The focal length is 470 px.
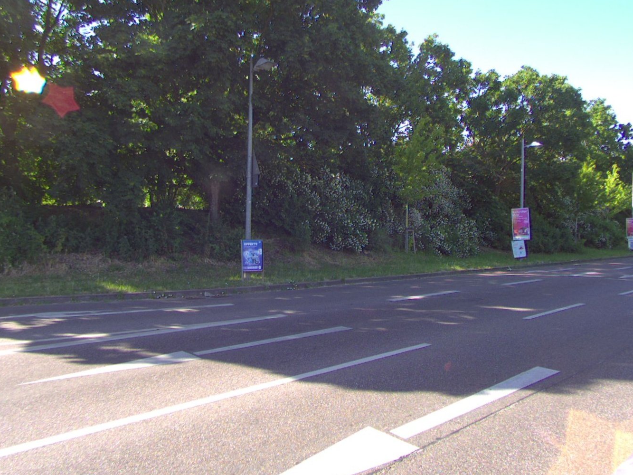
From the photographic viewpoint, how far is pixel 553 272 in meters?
20.2

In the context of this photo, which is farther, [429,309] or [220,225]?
[220,225]

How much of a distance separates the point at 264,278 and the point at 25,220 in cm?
708

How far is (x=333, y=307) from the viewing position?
984 cm

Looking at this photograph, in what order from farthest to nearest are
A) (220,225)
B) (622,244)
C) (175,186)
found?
1. (622,244)
2. (175,186)
3. (220,225)

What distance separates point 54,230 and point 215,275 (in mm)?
4804

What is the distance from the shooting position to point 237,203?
1861 cm

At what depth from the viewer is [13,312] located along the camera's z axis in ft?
26.9

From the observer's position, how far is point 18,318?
297 inches

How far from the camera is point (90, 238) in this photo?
13567 millimetres

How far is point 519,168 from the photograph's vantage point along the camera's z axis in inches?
1281

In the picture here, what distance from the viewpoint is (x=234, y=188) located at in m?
18.9

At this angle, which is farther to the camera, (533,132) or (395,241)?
(533,132)

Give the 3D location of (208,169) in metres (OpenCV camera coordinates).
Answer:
(-3.60, -2.18, 15.28)

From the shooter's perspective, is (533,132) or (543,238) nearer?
(533,132)

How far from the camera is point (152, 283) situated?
11.5 metres

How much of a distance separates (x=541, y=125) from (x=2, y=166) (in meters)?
28.9

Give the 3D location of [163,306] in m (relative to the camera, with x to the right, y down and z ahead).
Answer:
(-3.18, 1.37, 9.47)

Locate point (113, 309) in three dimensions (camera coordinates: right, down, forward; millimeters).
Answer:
(-3933, 1355, 8729)

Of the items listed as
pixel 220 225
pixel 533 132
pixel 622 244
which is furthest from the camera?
pixel 622 244

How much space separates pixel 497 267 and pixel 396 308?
544 inches

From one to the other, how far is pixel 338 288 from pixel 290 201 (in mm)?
7306

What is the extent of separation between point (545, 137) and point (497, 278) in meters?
15.8
